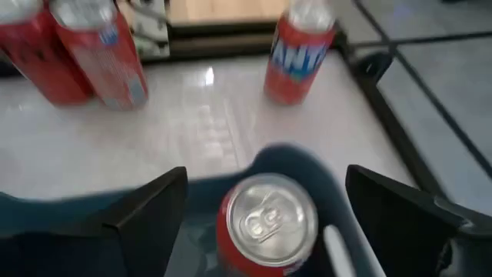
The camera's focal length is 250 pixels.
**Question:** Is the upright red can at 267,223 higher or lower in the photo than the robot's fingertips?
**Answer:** lower

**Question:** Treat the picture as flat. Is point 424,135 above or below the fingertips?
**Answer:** above

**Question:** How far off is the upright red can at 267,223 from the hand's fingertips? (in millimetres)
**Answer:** 54mm

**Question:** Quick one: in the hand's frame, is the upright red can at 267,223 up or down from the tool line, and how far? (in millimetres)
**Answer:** down 45mm

